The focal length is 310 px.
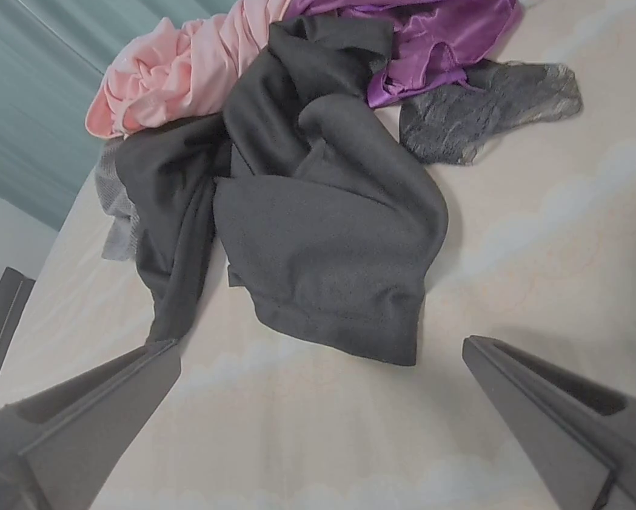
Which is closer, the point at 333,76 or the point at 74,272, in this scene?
the point at 333,76

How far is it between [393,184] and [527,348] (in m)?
0.091

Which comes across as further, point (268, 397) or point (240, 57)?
point (240, 57)

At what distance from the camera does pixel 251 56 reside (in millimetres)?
231

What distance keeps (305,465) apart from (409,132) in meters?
0.173

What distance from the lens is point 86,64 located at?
1126mm

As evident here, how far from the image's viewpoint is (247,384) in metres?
0.167

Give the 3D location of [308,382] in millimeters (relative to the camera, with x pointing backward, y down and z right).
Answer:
(-146, 60, -4)

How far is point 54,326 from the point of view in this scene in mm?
474

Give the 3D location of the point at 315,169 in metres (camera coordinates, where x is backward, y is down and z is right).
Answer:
(-0.194, -0.053, -0.001)

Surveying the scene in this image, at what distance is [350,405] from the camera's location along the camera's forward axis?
0.129 m

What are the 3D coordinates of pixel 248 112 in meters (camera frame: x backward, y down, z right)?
(-0.217, -0.105, -0.053)

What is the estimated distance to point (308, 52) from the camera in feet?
0.624

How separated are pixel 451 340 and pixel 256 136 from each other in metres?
0.185

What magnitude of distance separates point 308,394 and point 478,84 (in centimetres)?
17.8

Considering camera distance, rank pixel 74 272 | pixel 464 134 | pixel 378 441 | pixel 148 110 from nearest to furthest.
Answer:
pixel 378 441 → pixel 464 134 → pixel 148 110 → pixel 74 272

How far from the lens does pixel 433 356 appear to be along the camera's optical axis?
0.118 metres

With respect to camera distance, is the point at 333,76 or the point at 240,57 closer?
the point at 333,76

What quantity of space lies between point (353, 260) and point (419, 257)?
0.030 m

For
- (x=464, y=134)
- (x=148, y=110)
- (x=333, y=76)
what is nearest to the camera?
(x=464, y=134)

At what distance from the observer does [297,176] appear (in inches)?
8.10

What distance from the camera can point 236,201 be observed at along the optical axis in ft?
0.647

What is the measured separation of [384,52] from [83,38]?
165.6 centimetres
